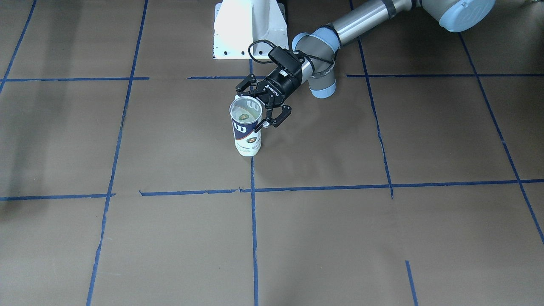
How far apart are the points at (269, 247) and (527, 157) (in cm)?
85.3
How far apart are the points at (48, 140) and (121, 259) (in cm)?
43.5
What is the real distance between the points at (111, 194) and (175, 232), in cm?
21.5
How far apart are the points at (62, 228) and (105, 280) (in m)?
0.19
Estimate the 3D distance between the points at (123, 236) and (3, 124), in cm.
52.8
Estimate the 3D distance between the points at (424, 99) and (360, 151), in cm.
31.4
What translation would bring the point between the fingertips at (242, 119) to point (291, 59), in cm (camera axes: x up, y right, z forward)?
12.7, 11.5, -6.4
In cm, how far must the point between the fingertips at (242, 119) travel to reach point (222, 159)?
19.5
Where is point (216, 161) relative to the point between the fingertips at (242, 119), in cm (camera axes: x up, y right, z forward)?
-10.8, -9.1, 14.0
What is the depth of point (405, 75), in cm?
102.5
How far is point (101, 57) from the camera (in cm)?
100.2
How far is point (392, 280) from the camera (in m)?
0.75
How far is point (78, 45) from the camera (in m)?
1.01
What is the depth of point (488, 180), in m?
0.88
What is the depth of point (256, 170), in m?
0.85
